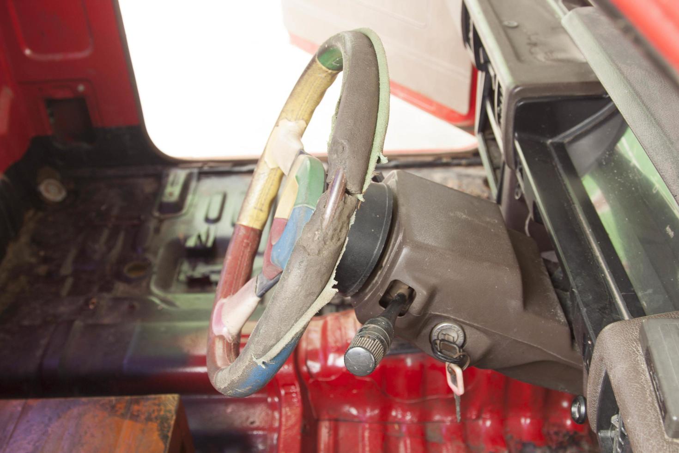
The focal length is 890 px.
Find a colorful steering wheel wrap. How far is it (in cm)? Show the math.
Pixel: (300, 214)
Endpoints: (229, 393), (370, 32)
Size in pixels = √((370 - 229)² + (393 - 32)²) = 388 px
True size ≈ 36.7 cm
Distance from the camera = focal length × true size / size in pixels = 890 × 36.7 / 388 = 84.2 cm
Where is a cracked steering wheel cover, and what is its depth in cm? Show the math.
Pixel: (317, 240)
Endpoints: (246, 395), (379, 45)
Size in pixels = √((379 - 246)² + (395 - 45)²) = 374 px
True size ≈ 32.9 cm
Distance from the camera = focal length × true size / size in pixels = 890 × 32.9 / 374 = 78.3 cm
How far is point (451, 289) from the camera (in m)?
0.992
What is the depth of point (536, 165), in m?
1.142
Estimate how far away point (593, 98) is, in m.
1.132
